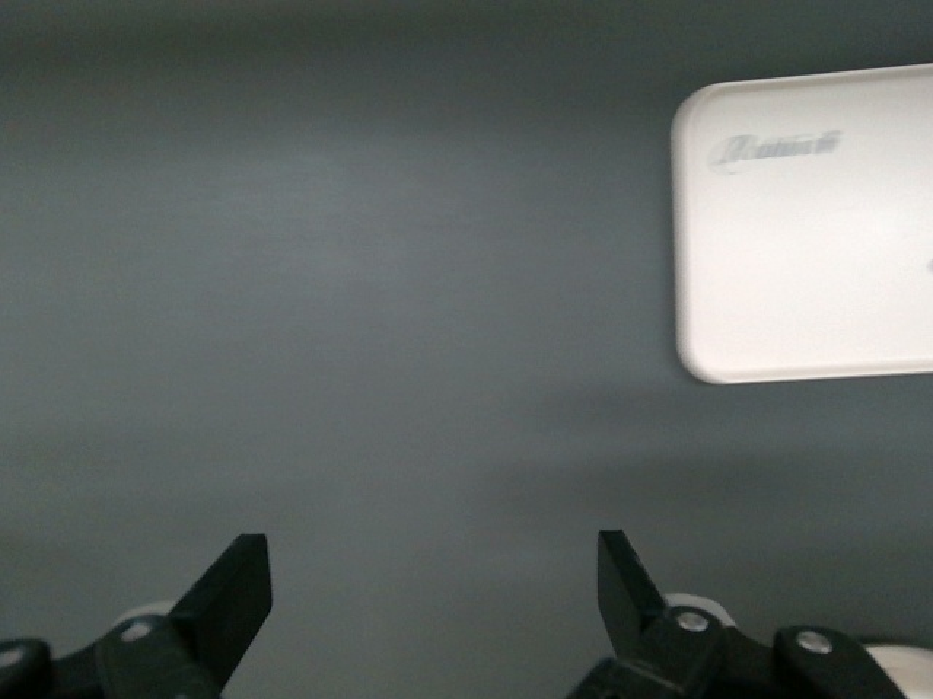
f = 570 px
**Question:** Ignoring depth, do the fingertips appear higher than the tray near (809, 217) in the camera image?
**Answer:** No.

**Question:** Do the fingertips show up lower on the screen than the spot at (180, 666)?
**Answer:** No.

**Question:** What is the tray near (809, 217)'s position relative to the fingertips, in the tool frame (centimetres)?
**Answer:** 26.3 centimetres right, 14.3 centimetres up and 26.8 centimetres forward, gripper frame.

